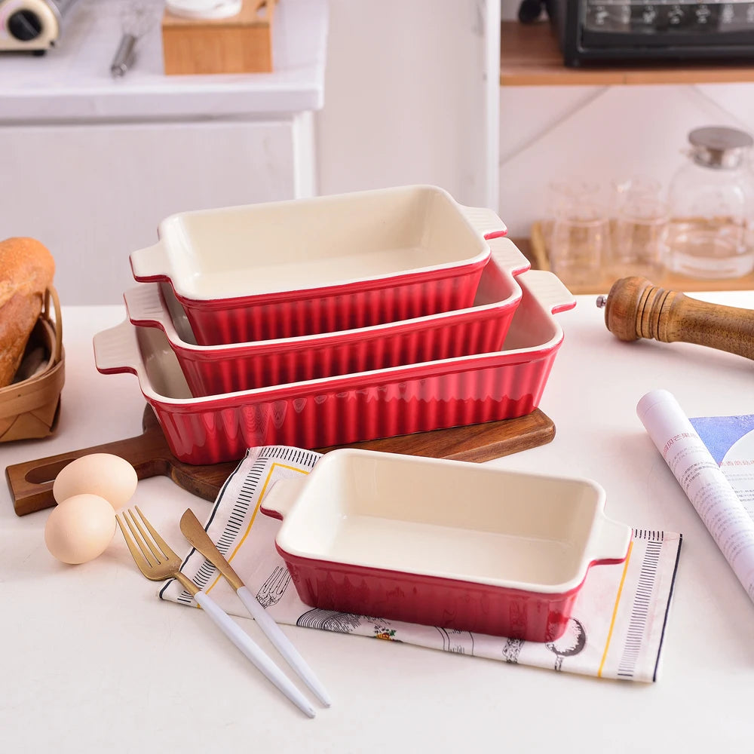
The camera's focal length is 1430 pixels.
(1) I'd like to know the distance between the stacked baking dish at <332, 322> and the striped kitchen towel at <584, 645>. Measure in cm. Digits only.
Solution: 30.1
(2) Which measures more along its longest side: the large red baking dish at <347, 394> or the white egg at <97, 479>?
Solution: large red baking dish
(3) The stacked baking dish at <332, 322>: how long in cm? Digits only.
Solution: 34.6
